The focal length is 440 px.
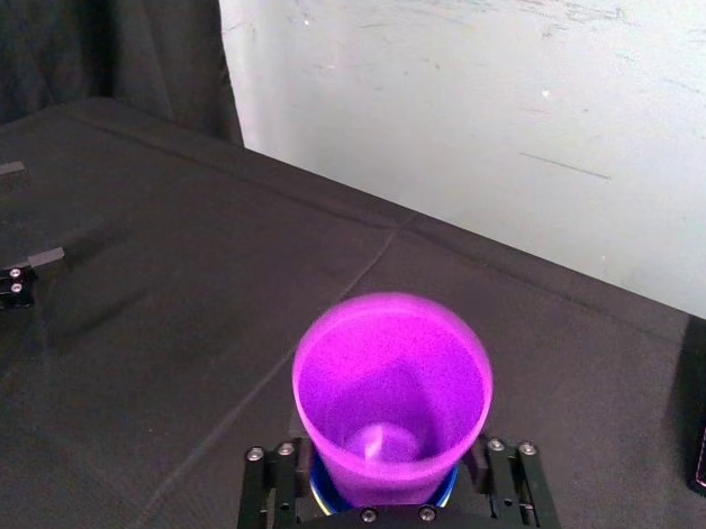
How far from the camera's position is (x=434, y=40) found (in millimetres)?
616

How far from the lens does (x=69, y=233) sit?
1.480ft

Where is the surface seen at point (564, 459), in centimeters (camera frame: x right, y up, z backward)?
(13.2, -12.2, -27.0)

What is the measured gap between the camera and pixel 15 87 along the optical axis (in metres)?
0.631

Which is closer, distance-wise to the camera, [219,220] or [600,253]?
[219,220]

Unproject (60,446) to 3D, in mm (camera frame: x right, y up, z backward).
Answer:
(-191, -119, -286)

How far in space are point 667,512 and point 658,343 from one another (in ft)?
0.421

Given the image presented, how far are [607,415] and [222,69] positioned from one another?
716 mm

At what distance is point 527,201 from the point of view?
665 millimetres

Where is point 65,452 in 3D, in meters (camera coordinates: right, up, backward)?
(-0.185, -0.121, -0.283)

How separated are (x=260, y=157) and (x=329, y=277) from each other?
23.3 centimetres

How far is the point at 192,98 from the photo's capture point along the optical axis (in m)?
0.778

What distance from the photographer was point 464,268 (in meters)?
0.395

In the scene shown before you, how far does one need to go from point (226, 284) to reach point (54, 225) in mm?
219

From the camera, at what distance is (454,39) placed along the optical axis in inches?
23.55

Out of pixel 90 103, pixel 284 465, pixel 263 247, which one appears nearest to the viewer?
pixel 284 465

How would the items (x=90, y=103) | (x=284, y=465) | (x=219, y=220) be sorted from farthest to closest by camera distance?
(x=90, y=103) > (x=219, y=220) > (x=284, y=465)

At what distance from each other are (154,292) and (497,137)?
0.502 meters

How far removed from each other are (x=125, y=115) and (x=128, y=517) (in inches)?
22.80

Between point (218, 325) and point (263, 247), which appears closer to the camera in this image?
point (218, 325)

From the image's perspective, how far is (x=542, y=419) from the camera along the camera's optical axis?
29.0cm

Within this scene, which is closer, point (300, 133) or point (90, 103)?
point (90, 103)

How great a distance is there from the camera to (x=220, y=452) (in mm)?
280
